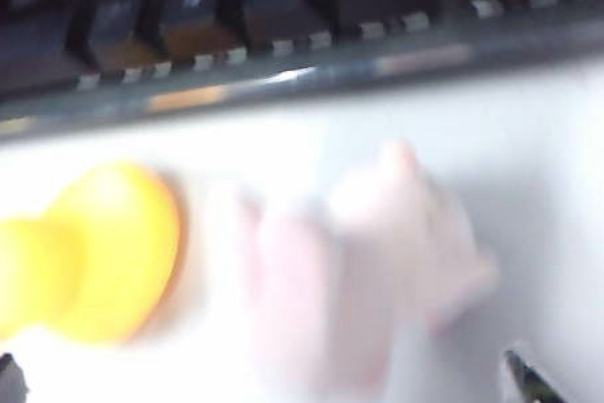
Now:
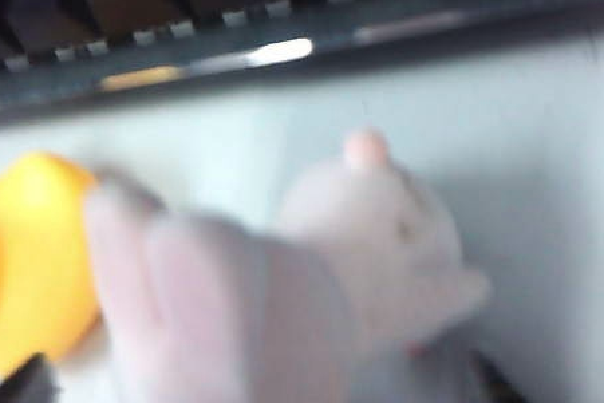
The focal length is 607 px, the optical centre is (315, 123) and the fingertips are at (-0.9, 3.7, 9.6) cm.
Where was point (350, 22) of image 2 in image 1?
[381, 51]
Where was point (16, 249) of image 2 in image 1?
[97, 242]
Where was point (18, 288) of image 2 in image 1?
[99, 273]
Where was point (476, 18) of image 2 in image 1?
[485, 52]
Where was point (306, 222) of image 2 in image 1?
[352, 215]
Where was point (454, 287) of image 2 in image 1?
[472, 269]
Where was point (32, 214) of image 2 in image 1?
[110, 213]
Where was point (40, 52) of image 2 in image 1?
[112, 72]
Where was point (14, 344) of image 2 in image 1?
[94, 319]
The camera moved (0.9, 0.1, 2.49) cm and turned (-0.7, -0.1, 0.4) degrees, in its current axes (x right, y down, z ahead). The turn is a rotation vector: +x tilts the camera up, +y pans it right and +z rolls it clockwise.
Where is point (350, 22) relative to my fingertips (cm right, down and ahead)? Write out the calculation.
In image 1: (381, 51)
Lens distortion: small
Corrected for the turn = (381, 51) rotated by (0.7, 0.1, -0.4) degrees = (382, 43)
Shift in x = 382 - 350 = 32 px
Pixels from centre = 382 - 315 = 67 px
Depth = (focal length * move right - pixels from centre * move ahead) / shift = (607 * 0.9 - 67 * 2.49) / 32 = (546.3 - 166.83) / 32 = 379.47 / 32 = 11.9 cm
Right of the camera = (x - centre x) * depth / focal length = (350 - 315) * 11.9 / 607 = 0.7 cm
Down from the camera = (y - centre y) * depth / focal length = (22 - 123) * 11.9 / 607 = -2.0 cm
From the fingertips = (right, down, depth) - fingertips = (0.7, -2.0, 11.9) - (-0.9, 3.7, 9.6) = (1.6, -5.7, 2.3) cm
Between the fingers? no
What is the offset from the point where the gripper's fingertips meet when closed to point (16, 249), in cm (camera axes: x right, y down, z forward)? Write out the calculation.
In image 1: (97, 242)
Lens distortion: small
Corrected for the turn = (97, 242) rotated by (0.7, 0.1, -0.4) degrees = (100, 236)
Shift in x = 100 - 16 = 84 px
Pixels from centre = 100 - 315 = -215 px
Depth = (focal length * move right - pixels from centre * move ahead) / shift = (607 * 0.9 - (-215) * 2.49) / 84 = (546.3 - (-535.35)) / 84 = 1081.65 / 84 = 12.9 cm
Right of the camera = (x - centre x) * depth / focal length = (16 - 315) * 12.9 / 607 = -6.4 cm
Down from the camera = (y - centre y) * depth / focal length = (249 - 123) * 12.9 / 607 = 2.7 cm
From the fingertips = (right, down, depth) - fingertips = (-6.4, 2.7, 12.9) - (-0.9, 3.7, 9.6) = (-5.5, -1.0, 3.3) cm
Between the fingers? no
